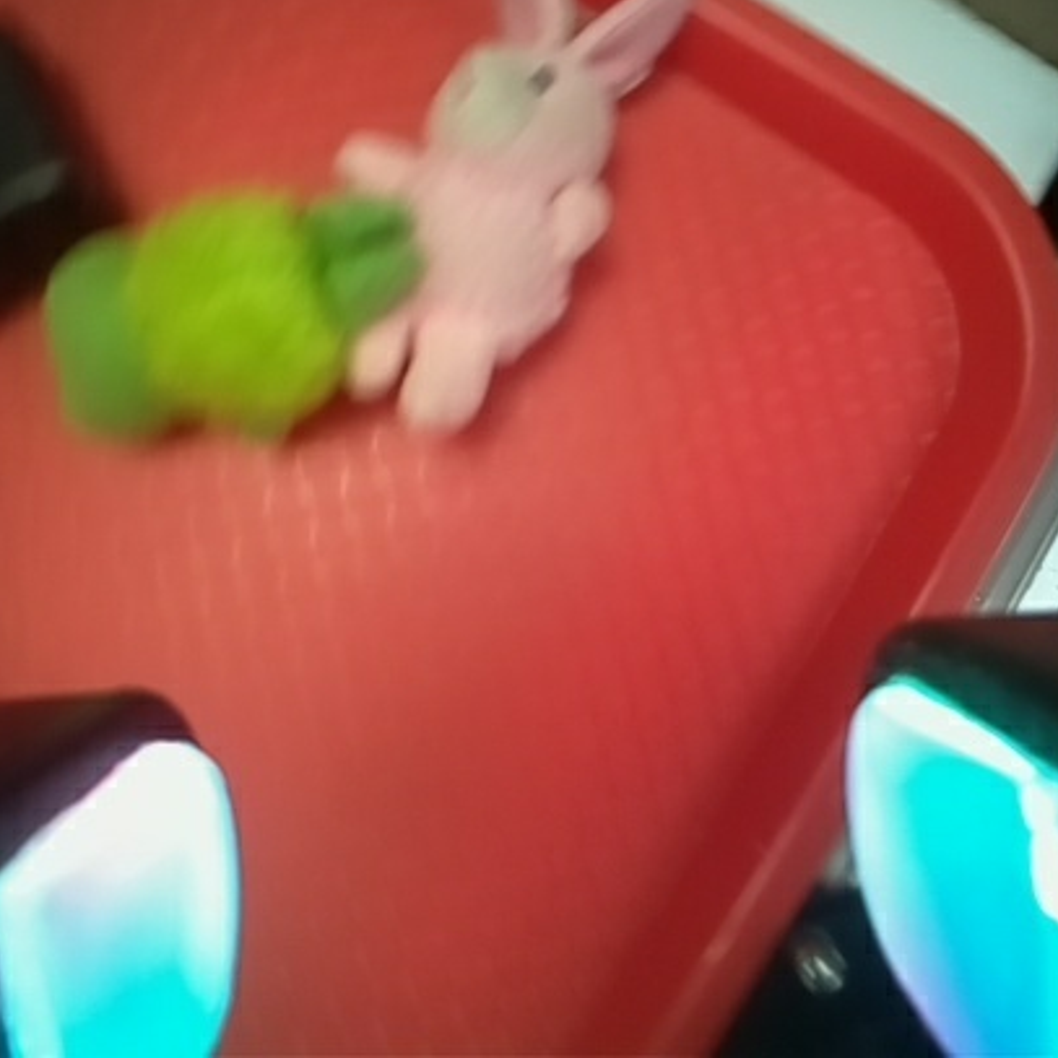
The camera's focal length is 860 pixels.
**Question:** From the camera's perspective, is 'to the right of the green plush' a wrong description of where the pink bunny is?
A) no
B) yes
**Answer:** A)

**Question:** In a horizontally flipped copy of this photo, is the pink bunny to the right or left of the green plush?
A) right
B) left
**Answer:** B)

